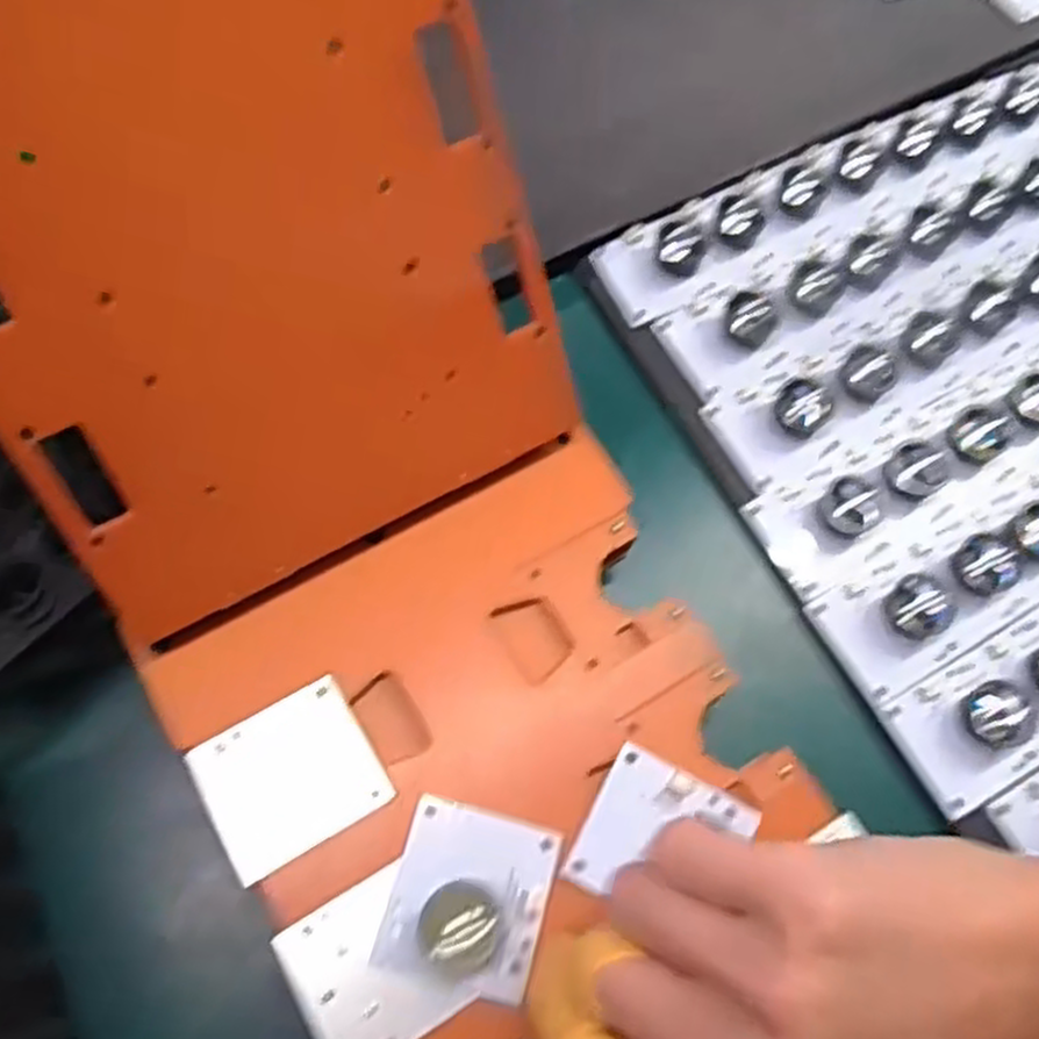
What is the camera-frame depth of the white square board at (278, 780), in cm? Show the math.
Edges: (212, 824), (368, 737)
True span across the line of sight ≈ 5.4 cm
Span in pixels = sqrt((368 - 212)^2 + (824 - 737)^2) = 179 px
Focal length ≈ 910 px
Distance = focal length * true span / span in pixels = 910 * 5.4 / 179 = 27.5 cm
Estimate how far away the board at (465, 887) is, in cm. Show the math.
Edges: (492, 813), (442, 981)
True span across the line of sight ≈ 5.0 cm
Span in pixels = sqrt((492 - 442)^2 + (981 - 813)^2) = 175 px
Distance = focal length * true span / span in pixels = 910 * 5.0 / 175 = 26.0 cm
